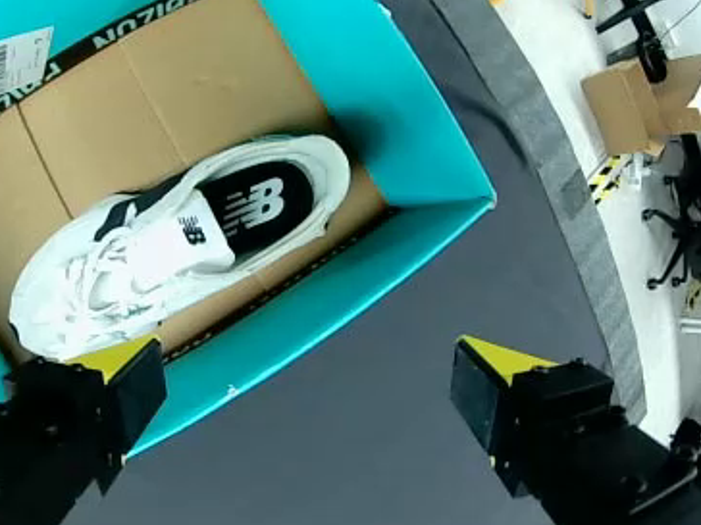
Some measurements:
So how far away from us is the point at <493, 139> in this picture? Reply in plain English.
I'd say 43.8 cm.
distance the point at <428, 70> and the point at <547, 324>
Reply in plain English.
The distance is about 35.3 cm.
Straight-line distance, the point at <642, 295> to the point at <493, 139>? Reply in plain English.
That's roughly 203.7 cm.
The point at <295, 445> is how far from the point at <530, 218>? Reply in plain English.
Best guess: 37.1 cm.
depth of the point at <547, 324>
Reply in plain English.
Its depth is about 48.9 cm.
